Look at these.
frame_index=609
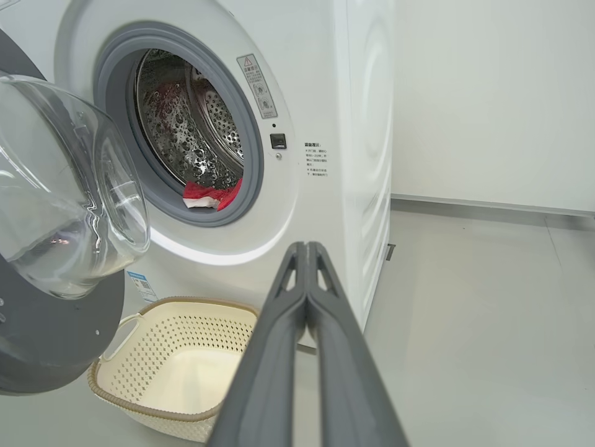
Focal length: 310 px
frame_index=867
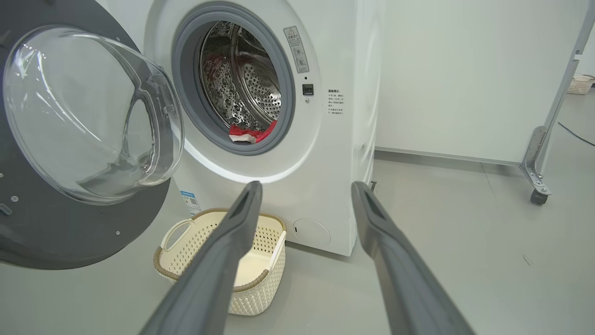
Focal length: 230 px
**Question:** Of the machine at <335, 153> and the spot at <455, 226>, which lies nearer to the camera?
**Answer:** machine at <335, 153>

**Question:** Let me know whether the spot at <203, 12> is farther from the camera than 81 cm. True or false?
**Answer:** false

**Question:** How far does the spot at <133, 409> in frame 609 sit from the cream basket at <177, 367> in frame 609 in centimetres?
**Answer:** 19

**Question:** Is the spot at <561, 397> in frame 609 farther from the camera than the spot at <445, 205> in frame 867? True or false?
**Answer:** false

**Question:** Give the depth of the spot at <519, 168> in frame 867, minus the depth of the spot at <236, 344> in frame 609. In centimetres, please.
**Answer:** 24

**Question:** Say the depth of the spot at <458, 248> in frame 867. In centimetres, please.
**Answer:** 65

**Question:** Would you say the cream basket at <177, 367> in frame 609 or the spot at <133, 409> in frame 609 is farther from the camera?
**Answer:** cream basket at <177, 367> in frame 609

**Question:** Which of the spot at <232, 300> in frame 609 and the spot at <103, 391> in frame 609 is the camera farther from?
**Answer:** spot at <232, 300> in frame 609

